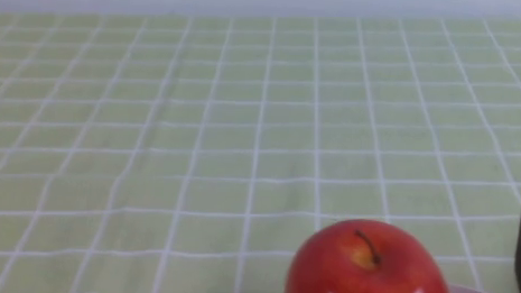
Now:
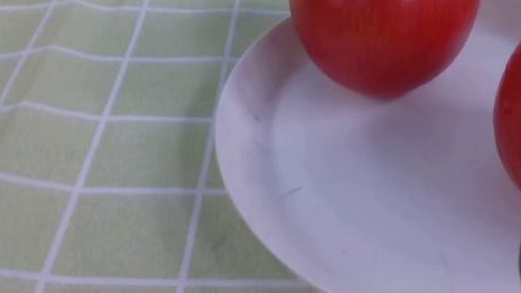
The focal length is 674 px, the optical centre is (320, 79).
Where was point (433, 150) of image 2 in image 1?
out of view
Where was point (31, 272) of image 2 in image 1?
out of view
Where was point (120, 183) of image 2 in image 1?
out of view
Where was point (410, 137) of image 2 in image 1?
out of view
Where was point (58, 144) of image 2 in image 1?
out of view
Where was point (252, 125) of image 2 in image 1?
out of view
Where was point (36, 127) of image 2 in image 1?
out of view
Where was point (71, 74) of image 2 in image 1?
out of view
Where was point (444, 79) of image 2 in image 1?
out of view
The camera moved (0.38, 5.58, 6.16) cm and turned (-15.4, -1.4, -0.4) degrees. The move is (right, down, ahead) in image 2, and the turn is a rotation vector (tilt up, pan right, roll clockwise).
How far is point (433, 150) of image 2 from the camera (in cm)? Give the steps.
Same point in image 1: out of view, so can't triangulate
Depth ≈ 28.2 cm
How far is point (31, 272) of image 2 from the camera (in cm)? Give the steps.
Same point in image 1: out of view, so can't triangulate
Depth ≈ 24.3 cm
